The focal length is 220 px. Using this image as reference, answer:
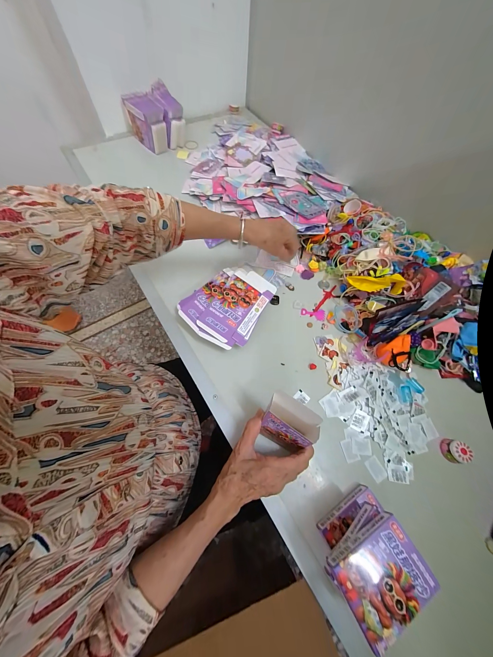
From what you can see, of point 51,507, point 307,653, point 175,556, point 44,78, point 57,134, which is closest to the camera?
point 51,507

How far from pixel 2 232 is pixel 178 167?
63.6 cm

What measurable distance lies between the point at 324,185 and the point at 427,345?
1.508ft

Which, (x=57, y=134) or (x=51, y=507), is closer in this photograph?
(x=51, y=507)

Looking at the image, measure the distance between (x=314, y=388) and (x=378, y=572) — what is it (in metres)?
0.220

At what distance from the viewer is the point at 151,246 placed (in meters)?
0.333

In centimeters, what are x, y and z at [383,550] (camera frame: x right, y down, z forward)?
(14.6, 23.6, 23.4)

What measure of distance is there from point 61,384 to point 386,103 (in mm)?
673

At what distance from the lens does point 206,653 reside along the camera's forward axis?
22.1cm

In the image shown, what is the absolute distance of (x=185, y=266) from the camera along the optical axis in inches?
18.92

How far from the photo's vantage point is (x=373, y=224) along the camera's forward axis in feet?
1.571

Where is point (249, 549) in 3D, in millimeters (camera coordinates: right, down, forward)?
(11, 746, 742)

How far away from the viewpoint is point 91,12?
0.539 m

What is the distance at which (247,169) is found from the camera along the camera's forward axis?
0.620 meters

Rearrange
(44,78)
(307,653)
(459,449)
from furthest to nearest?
(44,78), (459,449), (307,653)

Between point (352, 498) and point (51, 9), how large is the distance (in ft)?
3.986

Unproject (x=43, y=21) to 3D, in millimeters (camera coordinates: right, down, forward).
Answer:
(-509, -769, 552)

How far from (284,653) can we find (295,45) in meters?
0.724

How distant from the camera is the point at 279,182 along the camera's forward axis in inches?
22.07

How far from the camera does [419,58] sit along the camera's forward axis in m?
0.337

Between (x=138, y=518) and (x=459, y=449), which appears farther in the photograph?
(x=459, y=449)

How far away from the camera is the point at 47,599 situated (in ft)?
0.557
